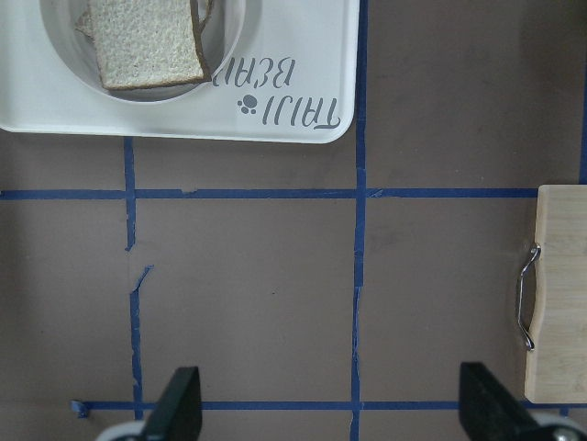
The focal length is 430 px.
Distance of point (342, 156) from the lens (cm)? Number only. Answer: 44.8
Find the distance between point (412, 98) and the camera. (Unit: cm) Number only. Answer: 44.1
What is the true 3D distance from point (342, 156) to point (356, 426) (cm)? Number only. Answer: 30.2
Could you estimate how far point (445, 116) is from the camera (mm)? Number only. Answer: 443
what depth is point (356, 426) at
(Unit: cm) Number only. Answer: 48.1
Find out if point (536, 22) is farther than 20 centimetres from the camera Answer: yes
